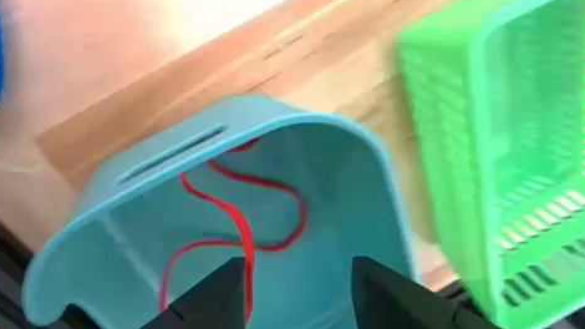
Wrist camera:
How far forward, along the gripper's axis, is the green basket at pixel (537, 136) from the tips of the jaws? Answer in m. Roughly 0.111 m ahead of the tips.
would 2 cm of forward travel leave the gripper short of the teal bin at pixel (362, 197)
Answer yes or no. yes
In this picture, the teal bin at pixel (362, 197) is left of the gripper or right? Pretty sure it's right.
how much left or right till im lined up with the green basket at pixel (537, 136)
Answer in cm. Around 13.0 cm to the right.
